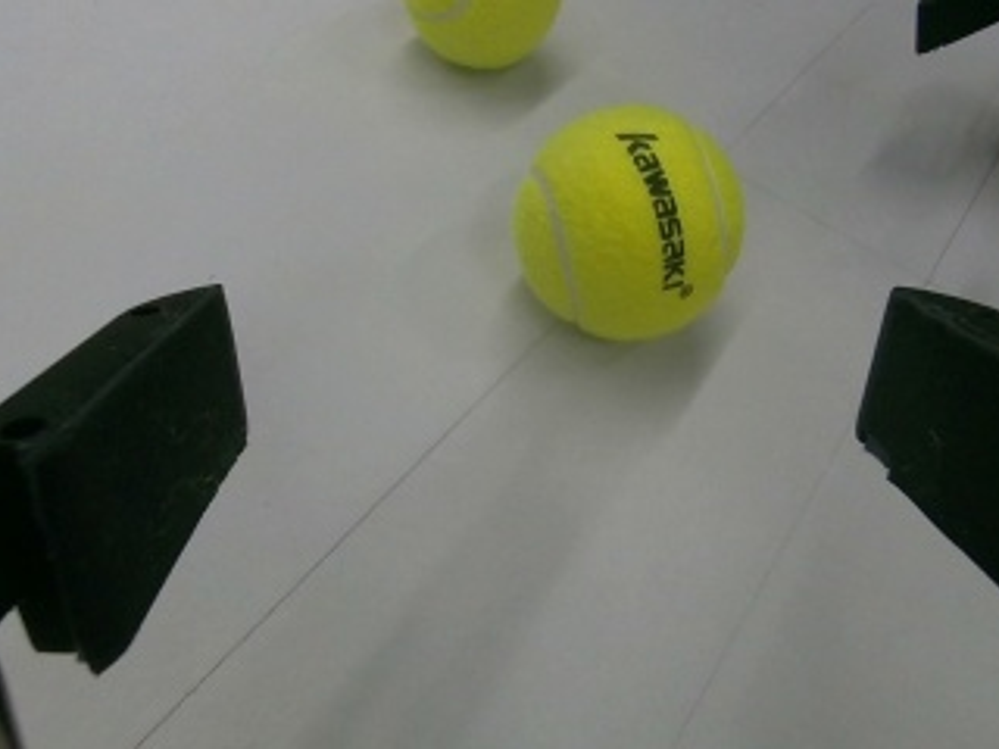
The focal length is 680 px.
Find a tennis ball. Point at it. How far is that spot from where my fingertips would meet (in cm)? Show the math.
Where the fingertips would meet: pixel (538, 345), depth ≈ 10.8 cm
Tennis ball: pixel (632, 195), depth ≈ 16.9 cm
Ahead = object depth - fingertip depth = 16.9 - 10.8 = 6.1 cm
Right of the fingertips ≈ 2.6 cm
Down from the fingertips ≈ -4.0 cm
Straight-line distance = √(ahead² + right² + down²) = √(6.1² + 2.6² + (-4.0)²) = 7.7 cm
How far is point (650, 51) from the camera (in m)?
0.318
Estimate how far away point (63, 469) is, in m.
0.061
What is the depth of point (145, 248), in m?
0.219
